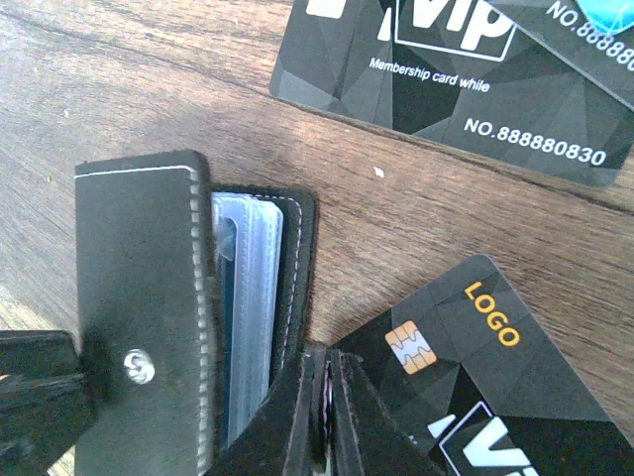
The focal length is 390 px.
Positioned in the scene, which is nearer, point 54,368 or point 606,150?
point 606,150

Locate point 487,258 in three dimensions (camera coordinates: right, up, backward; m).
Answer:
(0.038, -0.004, -0.084)

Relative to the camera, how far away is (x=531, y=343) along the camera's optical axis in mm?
81

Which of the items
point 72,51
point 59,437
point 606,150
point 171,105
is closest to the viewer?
point 606,150

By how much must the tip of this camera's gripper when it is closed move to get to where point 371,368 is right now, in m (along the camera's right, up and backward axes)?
(0.013, 0.002, -0.002)

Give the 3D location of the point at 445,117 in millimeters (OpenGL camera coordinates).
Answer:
(29, 27, -87)

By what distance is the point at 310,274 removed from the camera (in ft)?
0.344

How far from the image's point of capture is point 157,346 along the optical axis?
3.60 inches

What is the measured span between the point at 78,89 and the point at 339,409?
6.15 inches

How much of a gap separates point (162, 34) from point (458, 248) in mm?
118

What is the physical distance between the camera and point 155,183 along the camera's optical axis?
8.7cm

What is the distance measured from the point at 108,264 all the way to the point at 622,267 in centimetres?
11.6

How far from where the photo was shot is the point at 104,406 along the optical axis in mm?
103

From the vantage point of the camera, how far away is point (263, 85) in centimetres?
11.1

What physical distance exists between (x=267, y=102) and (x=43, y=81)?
119 millimetres

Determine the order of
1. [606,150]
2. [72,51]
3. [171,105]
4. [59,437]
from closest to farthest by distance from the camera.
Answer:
[606,150] → [59,437] → [171,105] → [72,51]

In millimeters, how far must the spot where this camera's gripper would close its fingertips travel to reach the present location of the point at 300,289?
22

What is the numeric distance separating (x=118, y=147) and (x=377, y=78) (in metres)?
0.100

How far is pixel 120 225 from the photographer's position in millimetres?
96

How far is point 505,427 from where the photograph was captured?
8.3 centimetres

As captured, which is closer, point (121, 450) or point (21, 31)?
point (121, 450)

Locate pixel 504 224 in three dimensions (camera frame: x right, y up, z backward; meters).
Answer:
(0.041, 0.003, -0.083)

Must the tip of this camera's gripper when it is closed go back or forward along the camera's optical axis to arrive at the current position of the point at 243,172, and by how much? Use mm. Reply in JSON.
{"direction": "forward", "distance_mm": 20}

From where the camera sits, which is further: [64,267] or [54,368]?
[64,267]

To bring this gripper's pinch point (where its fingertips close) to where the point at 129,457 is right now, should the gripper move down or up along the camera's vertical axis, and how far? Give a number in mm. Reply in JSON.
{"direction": "down", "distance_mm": 22}

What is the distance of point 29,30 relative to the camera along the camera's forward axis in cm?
16.7
